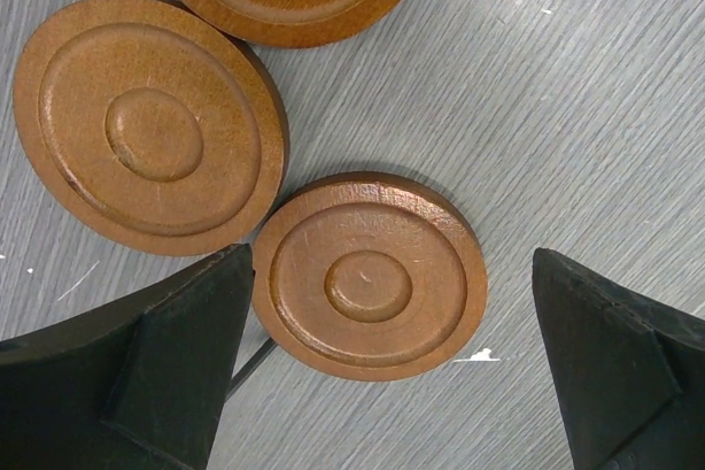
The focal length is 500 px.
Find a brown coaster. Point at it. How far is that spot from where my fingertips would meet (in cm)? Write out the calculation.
Where the fingertips would meet: pixel (390, 257), depth ~ 14.9 cm
Brown coaster: pixel (150, 113), depth ~ 20.1 cm
Ahead = object depth - fingertip depth = 20.1 - 14.9 = 5.2 cm
Right of the fingertips ~ -9.9 cm
Down from the fingertips ~ -5.2 cm
Distance = sqrt(ahead**2 + right**2 + down**2) = sqrt(5.2**2 + (-9.9)**2 + (-5.2)**2) = 12.3 cm
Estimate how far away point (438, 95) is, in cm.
19.9
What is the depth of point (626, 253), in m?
0.226
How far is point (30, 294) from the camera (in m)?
0.250
